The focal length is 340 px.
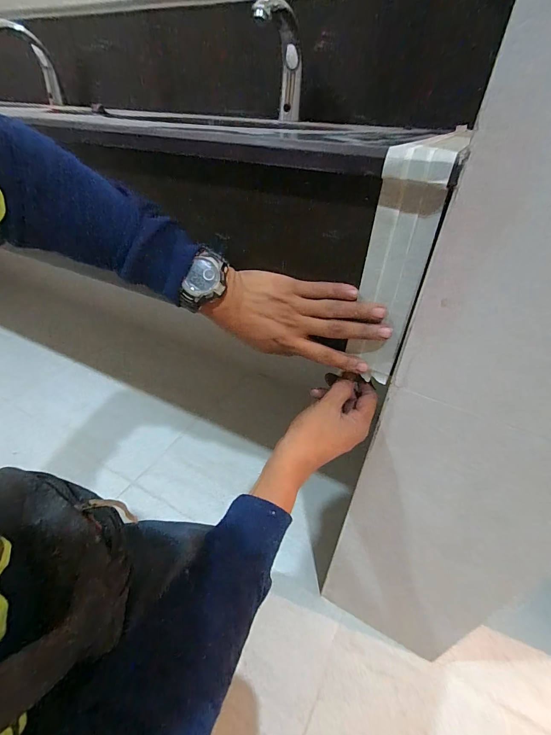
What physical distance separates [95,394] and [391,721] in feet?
3.995

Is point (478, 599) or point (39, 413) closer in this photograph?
point (478, 599)

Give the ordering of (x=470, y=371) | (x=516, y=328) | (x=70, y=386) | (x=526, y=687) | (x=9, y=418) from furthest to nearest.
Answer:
(x=70, y=386) > (x=9, y=418) > (x=526, y=687) > (x=470, y=371) > (x=516, y=328)

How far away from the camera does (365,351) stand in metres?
0.359

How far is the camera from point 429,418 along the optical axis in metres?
0.357

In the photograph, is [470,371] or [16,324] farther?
[16,324]

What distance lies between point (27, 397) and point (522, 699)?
1566 mm

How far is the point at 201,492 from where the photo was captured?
2.991 feet

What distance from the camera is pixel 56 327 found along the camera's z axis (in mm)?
1645

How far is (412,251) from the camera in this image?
28.7cm

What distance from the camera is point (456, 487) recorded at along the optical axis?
15.28 inches

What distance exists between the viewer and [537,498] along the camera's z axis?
341 millimetres

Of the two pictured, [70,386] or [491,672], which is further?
[70,386]

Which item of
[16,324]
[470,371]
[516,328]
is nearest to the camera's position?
[516,328]

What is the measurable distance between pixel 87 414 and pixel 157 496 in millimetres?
478

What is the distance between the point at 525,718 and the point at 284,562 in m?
0.488

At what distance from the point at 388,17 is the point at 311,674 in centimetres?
119.5

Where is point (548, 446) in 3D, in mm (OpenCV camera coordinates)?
(250, 73, 308)

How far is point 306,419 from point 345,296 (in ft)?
0.440

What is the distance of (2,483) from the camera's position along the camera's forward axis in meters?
0.381

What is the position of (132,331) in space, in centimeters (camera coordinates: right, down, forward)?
(-67.6, -16.9, 158.9)

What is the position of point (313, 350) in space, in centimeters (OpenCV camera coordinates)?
(4.1, -1.9, 36.0)

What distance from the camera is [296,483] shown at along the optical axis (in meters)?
0.342
